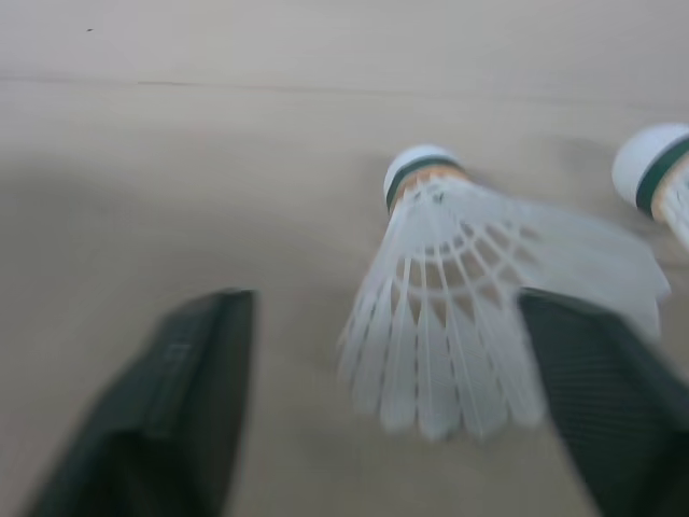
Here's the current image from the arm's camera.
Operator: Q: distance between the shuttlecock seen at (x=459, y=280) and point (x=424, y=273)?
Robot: 0.5 inches
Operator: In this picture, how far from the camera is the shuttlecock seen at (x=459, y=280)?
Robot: 5.3 inches
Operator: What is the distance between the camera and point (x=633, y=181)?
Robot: 5.9 inches
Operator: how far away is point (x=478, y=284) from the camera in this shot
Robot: 5.1 inches
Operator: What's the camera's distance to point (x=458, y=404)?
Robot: 4.4 inches
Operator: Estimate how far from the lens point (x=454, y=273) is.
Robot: 5.3 inches
